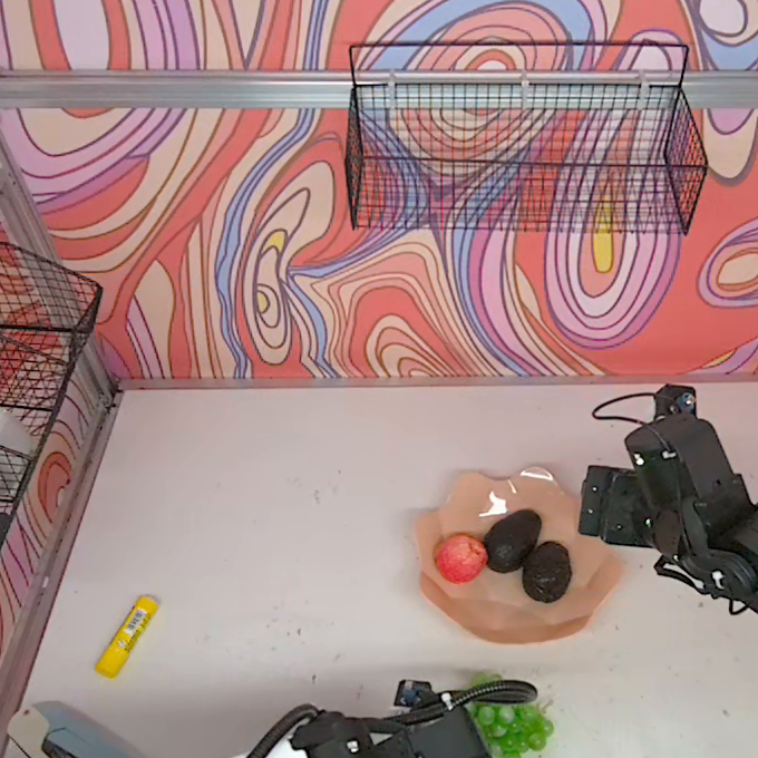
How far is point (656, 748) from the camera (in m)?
0.888
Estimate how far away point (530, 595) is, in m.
0.975
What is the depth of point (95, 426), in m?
1.239
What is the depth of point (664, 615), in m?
0.976
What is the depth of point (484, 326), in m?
1.209
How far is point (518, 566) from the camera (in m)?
0.990
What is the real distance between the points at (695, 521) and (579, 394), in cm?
68.6
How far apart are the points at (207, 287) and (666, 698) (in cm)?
80.9
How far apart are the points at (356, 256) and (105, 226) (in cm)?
32.5
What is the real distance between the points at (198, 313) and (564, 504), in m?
0.592
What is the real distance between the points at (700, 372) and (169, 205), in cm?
80.7
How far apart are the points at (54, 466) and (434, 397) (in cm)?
55.2
